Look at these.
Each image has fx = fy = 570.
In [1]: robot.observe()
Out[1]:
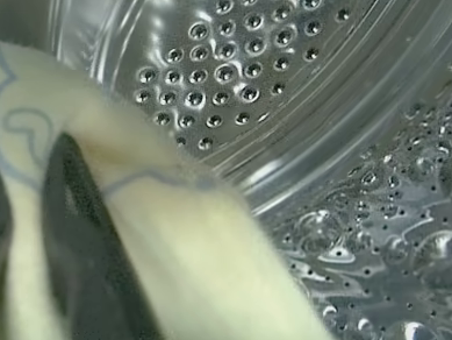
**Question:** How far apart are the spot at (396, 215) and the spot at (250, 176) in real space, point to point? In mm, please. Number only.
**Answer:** 72

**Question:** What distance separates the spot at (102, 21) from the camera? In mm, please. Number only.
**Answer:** 273

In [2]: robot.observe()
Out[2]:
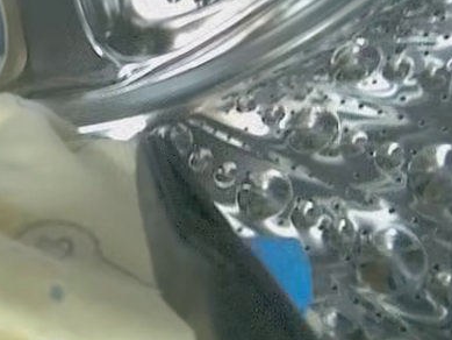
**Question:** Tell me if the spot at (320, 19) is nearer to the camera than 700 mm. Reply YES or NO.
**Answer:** YES

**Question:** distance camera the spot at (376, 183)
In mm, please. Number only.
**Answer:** 274

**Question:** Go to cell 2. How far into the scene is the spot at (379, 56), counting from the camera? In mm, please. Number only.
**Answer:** 301

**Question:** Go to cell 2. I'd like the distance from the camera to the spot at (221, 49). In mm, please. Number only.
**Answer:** 323

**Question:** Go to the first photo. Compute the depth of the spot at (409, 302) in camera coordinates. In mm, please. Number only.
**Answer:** 285

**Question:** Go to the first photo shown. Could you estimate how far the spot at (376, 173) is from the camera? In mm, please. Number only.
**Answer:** 315

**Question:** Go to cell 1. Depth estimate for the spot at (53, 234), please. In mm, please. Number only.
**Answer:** 82

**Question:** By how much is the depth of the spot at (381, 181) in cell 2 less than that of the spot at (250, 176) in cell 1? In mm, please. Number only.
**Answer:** 64

